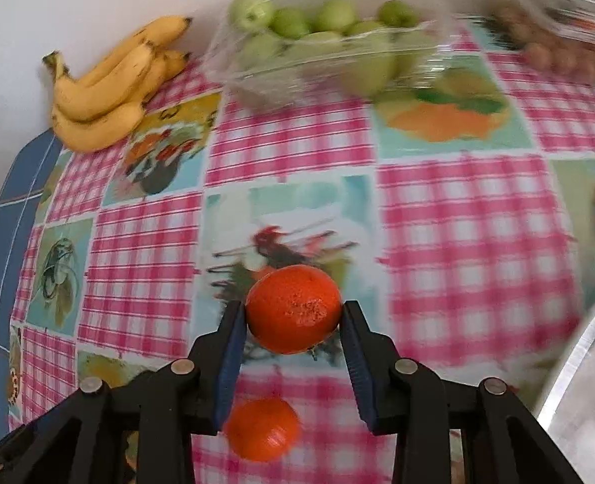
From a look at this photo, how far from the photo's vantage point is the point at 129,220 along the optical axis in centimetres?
23.0

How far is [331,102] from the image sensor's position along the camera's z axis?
213 millimetres

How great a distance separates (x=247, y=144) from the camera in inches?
8.64

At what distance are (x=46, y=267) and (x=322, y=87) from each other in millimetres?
325

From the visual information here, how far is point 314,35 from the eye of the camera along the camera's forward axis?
0.20 m

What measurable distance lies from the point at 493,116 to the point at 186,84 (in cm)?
30.0

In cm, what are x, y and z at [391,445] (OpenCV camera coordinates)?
(4.9, 10.5, 12.8)

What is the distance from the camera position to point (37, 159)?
0.37 meters

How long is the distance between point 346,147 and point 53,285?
305 mm

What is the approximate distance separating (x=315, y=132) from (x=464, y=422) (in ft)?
0.63

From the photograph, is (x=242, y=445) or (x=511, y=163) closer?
(x=242, y=445)

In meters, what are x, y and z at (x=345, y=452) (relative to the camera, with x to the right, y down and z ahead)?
(0.026, 0.111, 0.132)

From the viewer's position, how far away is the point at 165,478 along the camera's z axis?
42 millimetres

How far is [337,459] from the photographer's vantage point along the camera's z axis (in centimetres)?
13.2

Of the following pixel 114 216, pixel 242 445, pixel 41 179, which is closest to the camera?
pixel 242 445

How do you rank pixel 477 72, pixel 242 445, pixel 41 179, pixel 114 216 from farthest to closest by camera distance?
pixel 41 179 > pixel 114 216 > pixel 477 72 > pixel 242 445

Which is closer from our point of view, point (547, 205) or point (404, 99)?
point (547, 205)

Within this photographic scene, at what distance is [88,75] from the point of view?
0.844ft

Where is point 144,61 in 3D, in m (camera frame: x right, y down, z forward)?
(-0.146, -0.172, 0.230)

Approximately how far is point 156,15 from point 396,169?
31.1 centimetres

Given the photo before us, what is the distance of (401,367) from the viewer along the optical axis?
0.08 metres

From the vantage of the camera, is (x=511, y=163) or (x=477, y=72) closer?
(x=511, y=163)

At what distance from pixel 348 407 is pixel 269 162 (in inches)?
6.38
